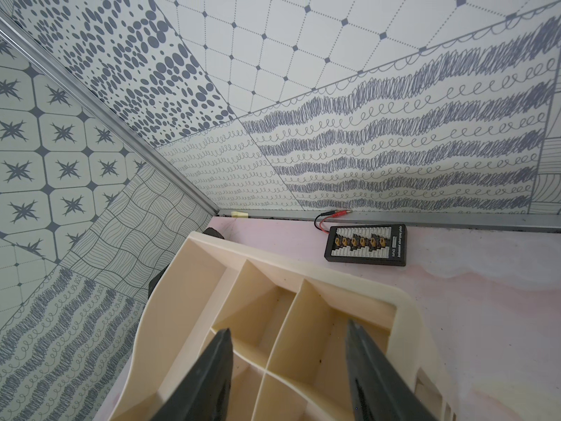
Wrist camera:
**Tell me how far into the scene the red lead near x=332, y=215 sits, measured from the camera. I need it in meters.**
0.542 m

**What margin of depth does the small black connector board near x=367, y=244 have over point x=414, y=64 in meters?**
0.167 m

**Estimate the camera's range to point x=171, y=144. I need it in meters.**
0.637 m

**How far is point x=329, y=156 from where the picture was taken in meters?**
0.421 m

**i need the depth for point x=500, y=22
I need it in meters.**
0.203 m

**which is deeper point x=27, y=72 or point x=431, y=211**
point x=27, y=72

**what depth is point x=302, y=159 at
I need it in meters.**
0.459 m

